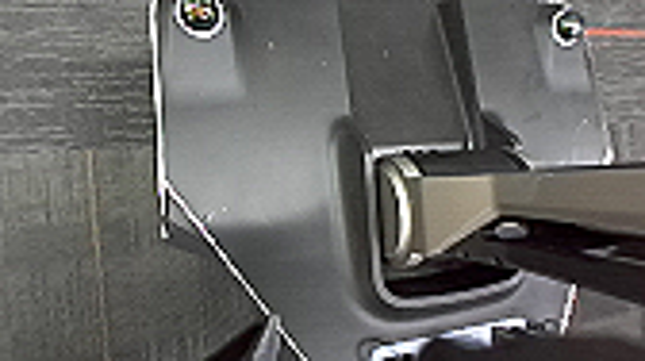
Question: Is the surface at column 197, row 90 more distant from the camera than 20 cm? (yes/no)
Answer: Yes.

